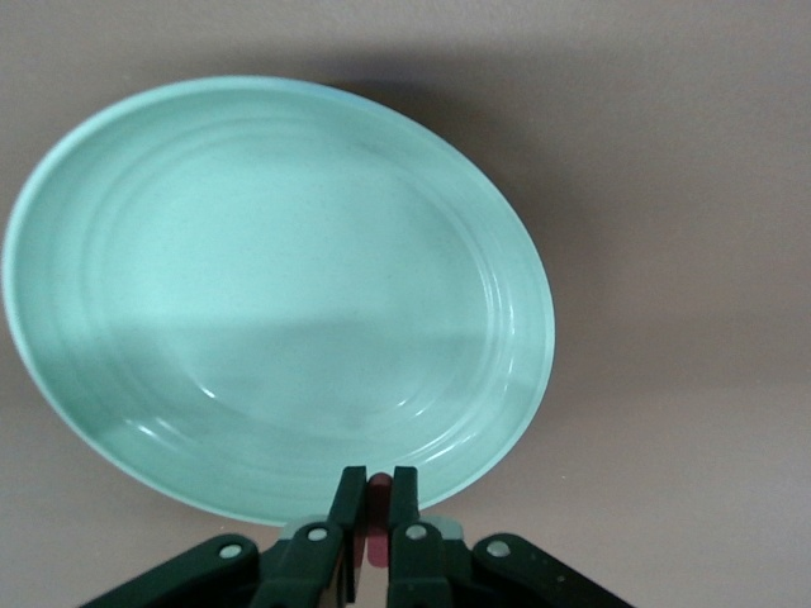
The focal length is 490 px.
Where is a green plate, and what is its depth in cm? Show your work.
Position in the image: (151, 255)
Endpoints: (12, 333), (541, 263)
Apparent span = √((541 - 12)² + (333 - 263)²) = 534 px
True span ≈ 18.8 cm
Depth = focal length × true span / apparent span = 490 × 18.8 / 534 = 17.3 cm
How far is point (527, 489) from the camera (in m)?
0.262
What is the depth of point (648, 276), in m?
0.196
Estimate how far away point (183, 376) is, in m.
0.214
